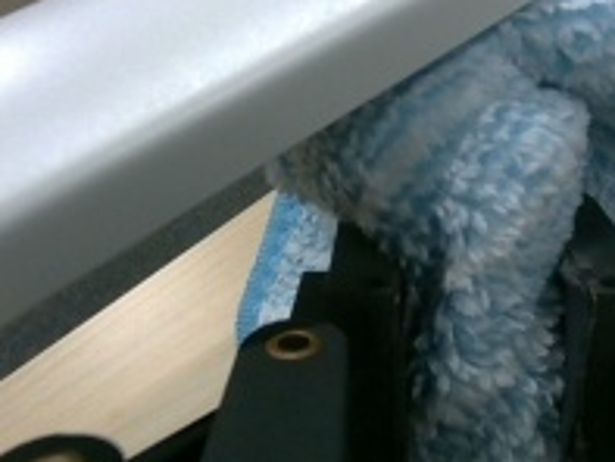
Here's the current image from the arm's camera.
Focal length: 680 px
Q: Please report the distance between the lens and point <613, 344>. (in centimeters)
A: That's 7.5 centimeters.
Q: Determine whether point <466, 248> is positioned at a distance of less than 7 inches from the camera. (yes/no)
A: yes
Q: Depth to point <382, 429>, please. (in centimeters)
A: Close to 8.2 centimeters.
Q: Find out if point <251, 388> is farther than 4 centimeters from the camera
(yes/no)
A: yes
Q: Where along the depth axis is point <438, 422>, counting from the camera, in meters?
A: Roughly 0.087 meters from the viewpoint.
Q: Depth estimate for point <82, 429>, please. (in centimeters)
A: Estimated at 43.4 centimeters.
